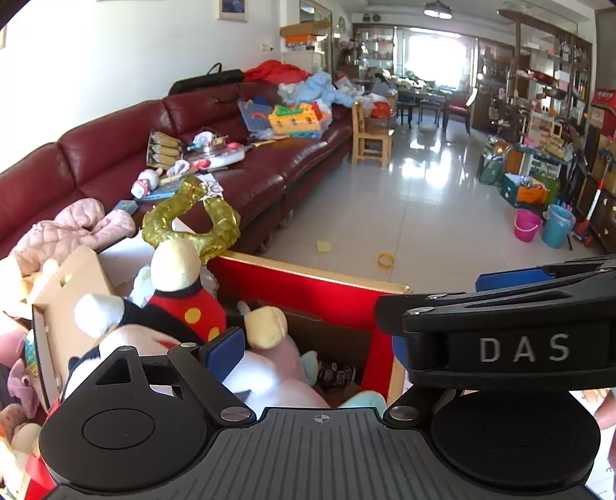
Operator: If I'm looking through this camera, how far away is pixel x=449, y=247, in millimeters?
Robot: 1529 mm
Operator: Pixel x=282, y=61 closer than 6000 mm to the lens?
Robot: yes
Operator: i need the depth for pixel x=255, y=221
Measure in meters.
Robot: 1.253 m
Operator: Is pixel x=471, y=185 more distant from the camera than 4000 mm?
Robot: no
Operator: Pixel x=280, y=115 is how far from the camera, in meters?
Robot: 1.800 m
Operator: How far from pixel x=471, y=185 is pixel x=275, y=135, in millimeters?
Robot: 1762 mm
